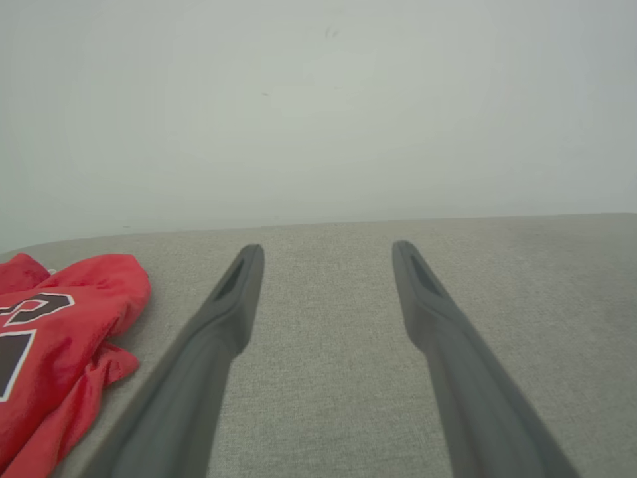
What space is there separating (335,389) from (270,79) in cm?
46.4

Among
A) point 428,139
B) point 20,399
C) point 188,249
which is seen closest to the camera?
point 20,399

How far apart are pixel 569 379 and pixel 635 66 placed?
685 millimetres

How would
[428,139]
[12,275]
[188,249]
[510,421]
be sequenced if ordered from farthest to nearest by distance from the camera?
1. [428,139]
2. [188,249]
3. [12,275]
4. [510,421]

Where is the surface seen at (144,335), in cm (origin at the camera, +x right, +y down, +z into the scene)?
(-14.2, 7.9, 27.7)

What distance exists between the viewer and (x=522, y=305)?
0.968ft

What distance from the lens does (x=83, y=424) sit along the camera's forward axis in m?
0.206

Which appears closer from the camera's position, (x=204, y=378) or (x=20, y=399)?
(x=204, y=378)

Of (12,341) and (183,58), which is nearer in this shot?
(12,341)

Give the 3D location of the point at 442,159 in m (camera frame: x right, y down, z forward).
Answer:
(0.233, -0.151, 0.595)

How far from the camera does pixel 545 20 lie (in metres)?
0.495

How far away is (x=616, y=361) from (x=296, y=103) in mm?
514

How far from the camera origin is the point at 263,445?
0.656 ft

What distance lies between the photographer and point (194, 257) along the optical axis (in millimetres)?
386

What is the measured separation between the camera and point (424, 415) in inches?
8.32

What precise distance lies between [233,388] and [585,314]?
0.314 meters

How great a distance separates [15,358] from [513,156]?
29.01 inches

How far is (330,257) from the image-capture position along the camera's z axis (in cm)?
37.8

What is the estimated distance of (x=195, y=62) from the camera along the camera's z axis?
1.619ft

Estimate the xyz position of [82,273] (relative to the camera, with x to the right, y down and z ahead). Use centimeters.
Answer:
(-22.4, 3.2, 32.2)

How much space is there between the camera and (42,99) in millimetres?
501

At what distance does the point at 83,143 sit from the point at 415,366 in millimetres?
595

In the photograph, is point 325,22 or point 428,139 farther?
point 428,139
